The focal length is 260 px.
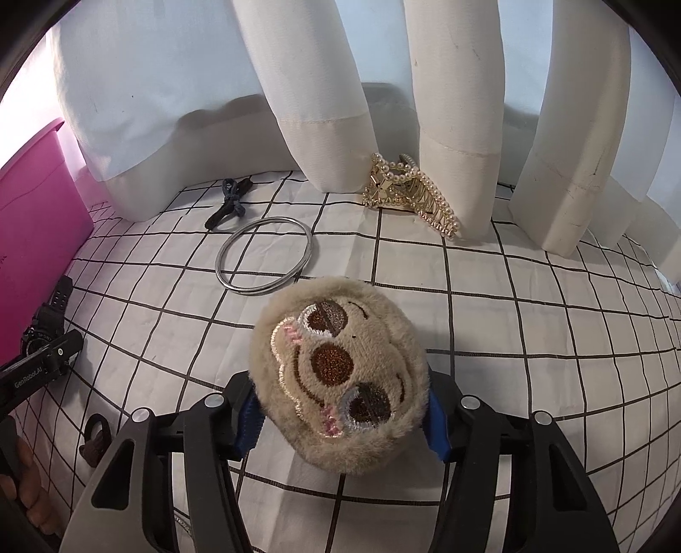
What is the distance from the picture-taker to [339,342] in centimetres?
8.4

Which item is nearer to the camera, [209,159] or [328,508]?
[328,508]

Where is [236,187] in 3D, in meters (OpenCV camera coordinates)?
(-0.098, -0.093, 0.213)

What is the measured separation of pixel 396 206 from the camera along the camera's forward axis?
0.644 feet

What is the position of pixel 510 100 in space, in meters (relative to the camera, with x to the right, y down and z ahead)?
(0.154, -0.174, 0.155)

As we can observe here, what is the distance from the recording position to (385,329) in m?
0.088

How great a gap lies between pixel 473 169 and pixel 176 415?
186 mm

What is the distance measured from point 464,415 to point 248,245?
0.561 feet

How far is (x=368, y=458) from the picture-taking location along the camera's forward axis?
0.069 metres

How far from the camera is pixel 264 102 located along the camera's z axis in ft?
0.631

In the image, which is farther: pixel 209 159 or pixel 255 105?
pixel 209 159

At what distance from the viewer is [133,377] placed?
0.398 feet

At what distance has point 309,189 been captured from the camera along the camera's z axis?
0.724ft

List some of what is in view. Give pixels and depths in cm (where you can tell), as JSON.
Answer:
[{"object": "white curtains", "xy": [324, 106], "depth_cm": 14.4}, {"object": "watch", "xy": [45, 319]}, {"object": "dark hair tie", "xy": [228, 204]}, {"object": "silver bangle", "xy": [264, 255]}]

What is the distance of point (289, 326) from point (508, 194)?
246mm

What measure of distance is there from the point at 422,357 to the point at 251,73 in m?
0.261

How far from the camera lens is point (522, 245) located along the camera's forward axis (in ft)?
0.552
